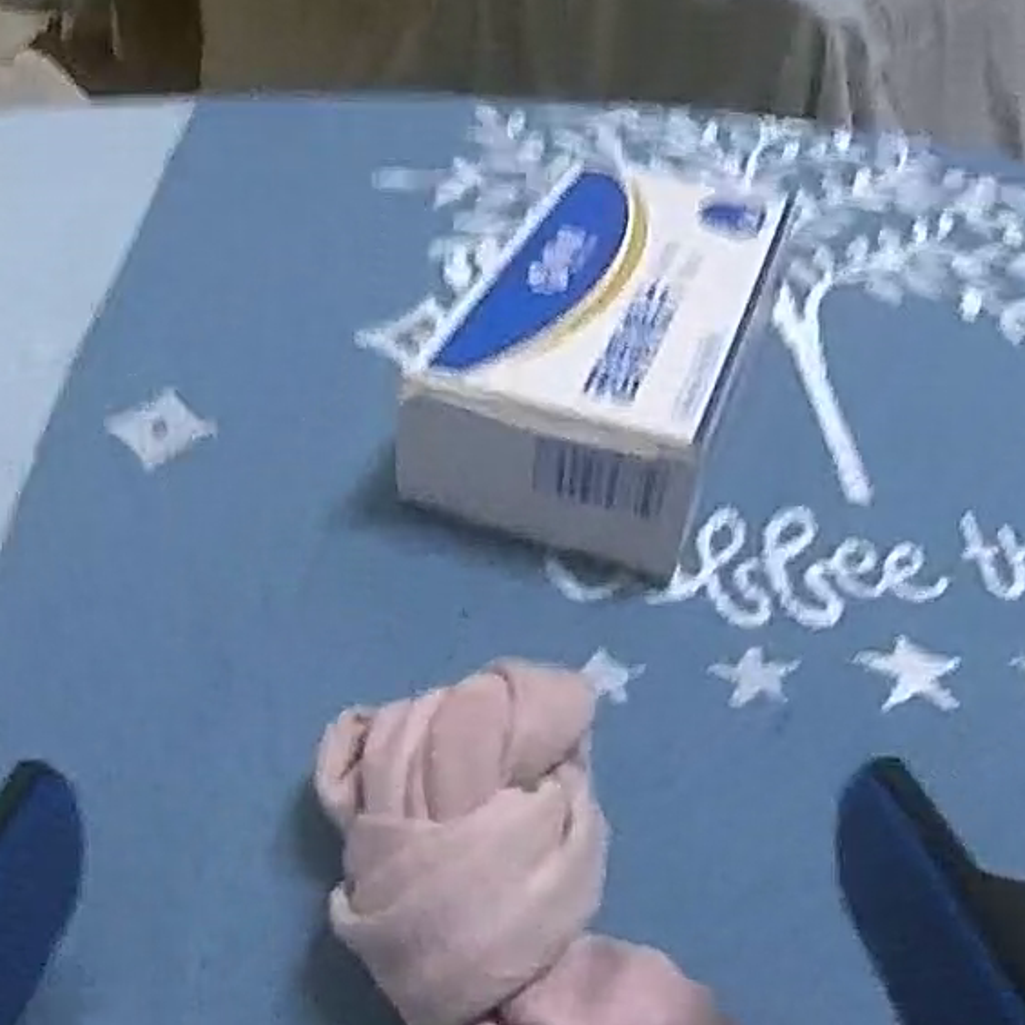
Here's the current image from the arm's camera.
Q: The small white box at (559, 410) width?
A) 0.036 metres
B) 0.053 metres
A: B
Q: Which of the small white box at (559, 410) or the knotted pink cloth at (458, 795) is the shorter distance from the camera?
A) the knotted pink cloth
B) the small white box
A: A
Q: I need the actual distance from the small white box at (559, 410) to the knotted pink cloth at (458, 795), not the on-screen one.
A) 0.051 metres
B) 0.076 metres
C) 0.114 metres
A: B
